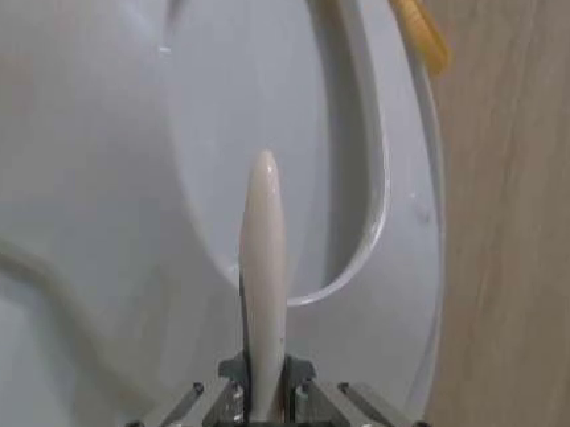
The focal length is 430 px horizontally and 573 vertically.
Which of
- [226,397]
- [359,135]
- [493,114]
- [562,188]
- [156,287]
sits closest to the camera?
[226,397]

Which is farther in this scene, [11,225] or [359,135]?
[359,135]

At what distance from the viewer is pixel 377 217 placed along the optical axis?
1.163 ft

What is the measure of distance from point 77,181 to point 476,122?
2.449 ft

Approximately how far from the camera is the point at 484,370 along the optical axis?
625mm

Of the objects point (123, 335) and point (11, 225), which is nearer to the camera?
point (11, 225)

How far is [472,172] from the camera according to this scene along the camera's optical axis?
29.94 inches

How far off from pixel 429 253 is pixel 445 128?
0.51 meters

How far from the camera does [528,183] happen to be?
2.247 ft

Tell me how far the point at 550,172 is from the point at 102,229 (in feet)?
2.19

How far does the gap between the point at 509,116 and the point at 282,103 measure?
51.7cm

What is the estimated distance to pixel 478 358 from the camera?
2.094ft

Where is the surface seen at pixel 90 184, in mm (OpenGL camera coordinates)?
(-97, 11, -206)

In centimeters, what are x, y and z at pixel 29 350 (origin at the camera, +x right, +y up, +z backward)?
(-13.6, -5.5, -21.4)

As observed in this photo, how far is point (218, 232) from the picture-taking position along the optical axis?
330 millimetres

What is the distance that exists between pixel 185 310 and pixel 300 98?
0.23 metres

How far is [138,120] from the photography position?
0.22 m

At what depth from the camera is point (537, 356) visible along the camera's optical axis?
58.6cm

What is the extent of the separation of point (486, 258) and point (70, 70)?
647 mm

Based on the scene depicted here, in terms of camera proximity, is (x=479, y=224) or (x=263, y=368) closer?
(x=263, y=368)

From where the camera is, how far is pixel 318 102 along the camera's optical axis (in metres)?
0.43

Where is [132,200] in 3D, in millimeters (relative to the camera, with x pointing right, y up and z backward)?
(-80, 5, -217)

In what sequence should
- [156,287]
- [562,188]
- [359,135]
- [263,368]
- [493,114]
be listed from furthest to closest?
[493,114], [562,188], [359,135], [156,287], [263,368]
